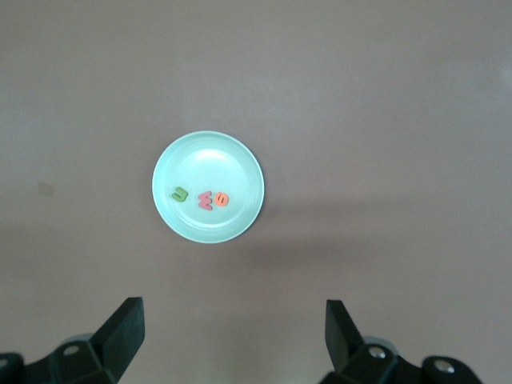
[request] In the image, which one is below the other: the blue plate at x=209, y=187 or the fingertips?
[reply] The fingertips.
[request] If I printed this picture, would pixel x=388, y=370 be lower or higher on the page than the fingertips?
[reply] Lower.
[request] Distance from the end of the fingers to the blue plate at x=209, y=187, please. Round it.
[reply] 41 cm.
